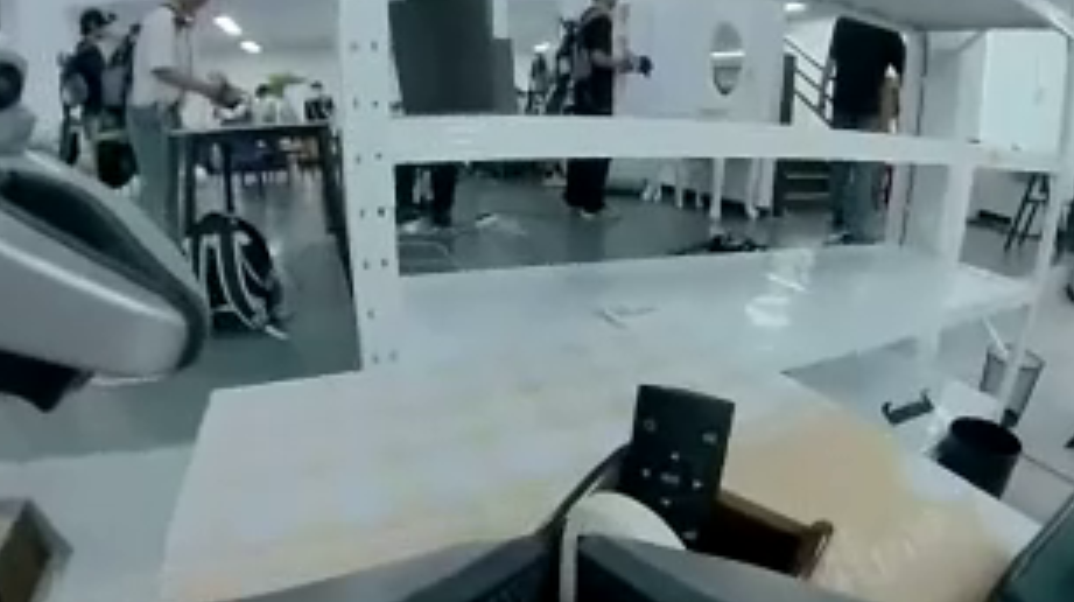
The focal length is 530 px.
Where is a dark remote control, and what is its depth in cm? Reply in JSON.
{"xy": [683, 432], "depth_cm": 22.2}
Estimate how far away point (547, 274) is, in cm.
123.8
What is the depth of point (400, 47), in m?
0.648
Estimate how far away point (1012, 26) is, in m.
1.253
